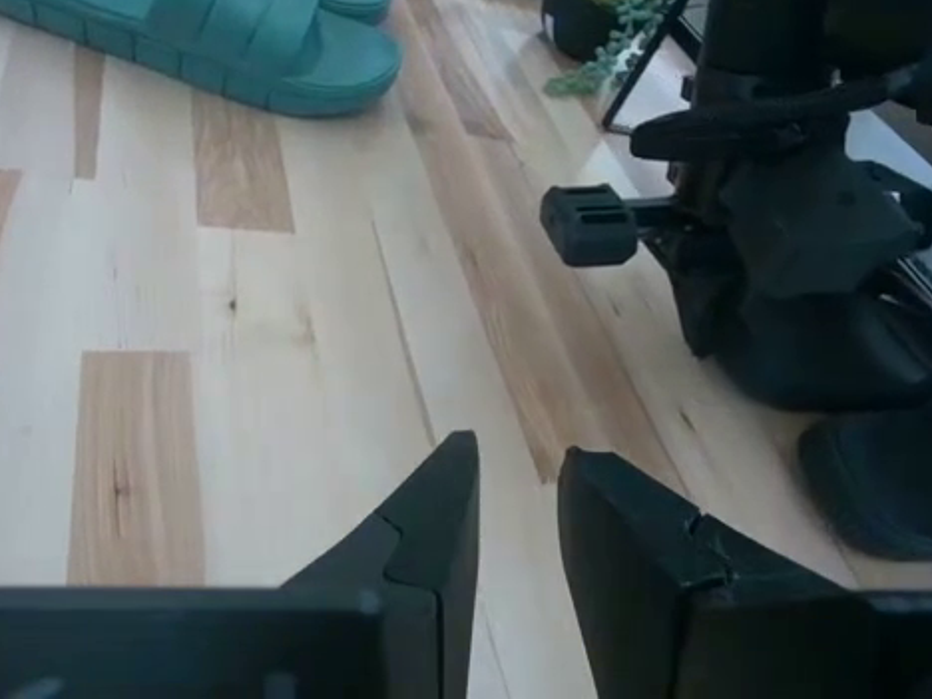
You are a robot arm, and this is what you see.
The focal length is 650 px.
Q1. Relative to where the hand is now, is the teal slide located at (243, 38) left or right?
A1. left

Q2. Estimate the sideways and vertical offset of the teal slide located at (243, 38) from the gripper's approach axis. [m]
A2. left 0.126; up 0.088

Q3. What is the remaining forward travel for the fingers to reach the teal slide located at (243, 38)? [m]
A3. 0.288

